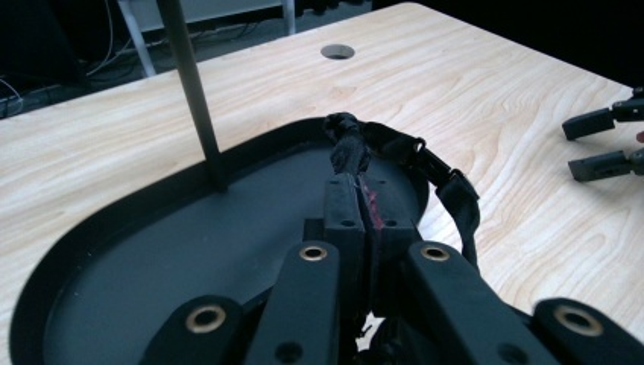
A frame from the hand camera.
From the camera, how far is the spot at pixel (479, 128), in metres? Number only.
0.365
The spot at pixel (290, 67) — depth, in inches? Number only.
17.5
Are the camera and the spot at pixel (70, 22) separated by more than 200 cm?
No
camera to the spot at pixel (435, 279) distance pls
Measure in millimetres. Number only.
63
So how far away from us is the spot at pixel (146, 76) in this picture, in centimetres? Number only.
152.9
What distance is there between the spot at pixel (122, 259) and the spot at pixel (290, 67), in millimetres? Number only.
311
